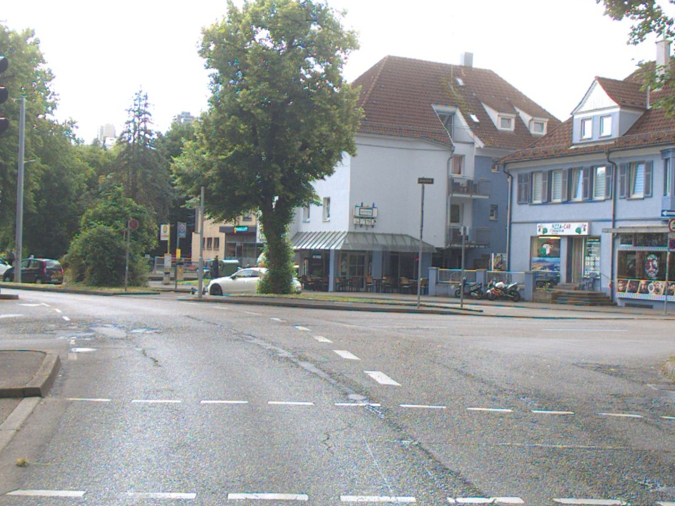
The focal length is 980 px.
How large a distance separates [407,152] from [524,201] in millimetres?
8087

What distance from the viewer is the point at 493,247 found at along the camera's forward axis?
61.4 meters

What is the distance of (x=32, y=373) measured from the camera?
11485 millimetres

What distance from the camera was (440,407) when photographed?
10.3m

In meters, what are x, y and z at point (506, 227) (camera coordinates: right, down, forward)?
(10.61, -1.54, 61.83)

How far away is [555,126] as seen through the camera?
65.4m

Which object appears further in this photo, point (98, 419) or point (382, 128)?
point (382, 128)

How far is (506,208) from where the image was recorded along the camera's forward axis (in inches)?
2438

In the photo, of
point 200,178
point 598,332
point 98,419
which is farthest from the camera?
point 200,178

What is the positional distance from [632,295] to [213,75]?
74.9ft

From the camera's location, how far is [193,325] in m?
21.5

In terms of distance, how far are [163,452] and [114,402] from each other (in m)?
2.86

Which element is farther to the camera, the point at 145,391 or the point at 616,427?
the point at 145,391

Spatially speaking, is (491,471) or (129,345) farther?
(129,345)

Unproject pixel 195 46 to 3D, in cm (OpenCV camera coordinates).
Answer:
(-511, -710, 3549)

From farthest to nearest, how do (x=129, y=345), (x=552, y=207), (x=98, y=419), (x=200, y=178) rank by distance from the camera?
(x=552, y=207), (x=200, y=178), (x=129, y=345), (x=98, y=419)

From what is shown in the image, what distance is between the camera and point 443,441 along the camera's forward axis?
8.28 m

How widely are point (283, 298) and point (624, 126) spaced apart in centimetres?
2151

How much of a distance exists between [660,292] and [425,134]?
18.8 metres

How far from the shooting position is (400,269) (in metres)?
60.4

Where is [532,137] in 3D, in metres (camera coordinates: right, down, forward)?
(12.53, -7.12, 63.25)

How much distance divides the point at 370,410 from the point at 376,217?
47.5 m

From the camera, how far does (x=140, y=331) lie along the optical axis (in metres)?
19.4
